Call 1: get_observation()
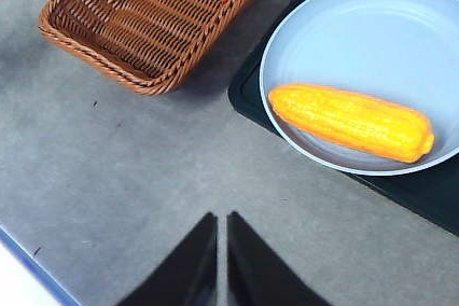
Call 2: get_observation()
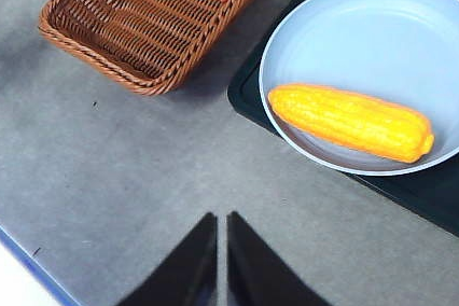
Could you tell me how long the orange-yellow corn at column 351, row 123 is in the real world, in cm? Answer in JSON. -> {"answer_cm": 13.7}
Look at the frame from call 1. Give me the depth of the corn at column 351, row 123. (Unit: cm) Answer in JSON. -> {"answer_cm": 38.4}
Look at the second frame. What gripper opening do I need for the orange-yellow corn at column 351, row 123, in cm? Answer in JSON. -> {"answer_cm": 4.4}
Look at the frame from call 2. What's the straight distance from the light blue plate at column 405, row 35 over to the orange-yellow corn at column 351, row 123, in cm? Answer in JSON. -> {"answer_cm": 12.7}
